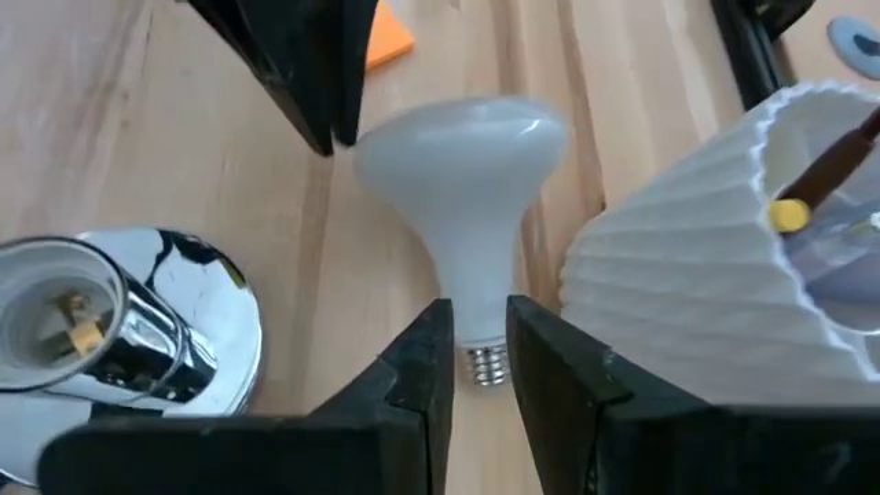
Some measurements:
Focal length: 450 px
what in-plane offset gets the end effector aligned with the lightbulb located at x=461, y=180 in the wrist cam view
Answer in inches. Number only. Positive means right and down.
=> (-0.1, -0.8)
What is the current distance between the fingertips and the round chrome socket fitting located at x=96, y=323? Answer in inches. Number only.
=> 4.6
Along the line the hand is pointing, how far ahead of the fingertips does the lightbulb located at x=461, y=180 lie? Answer in inches. Number only.
=> 2.7
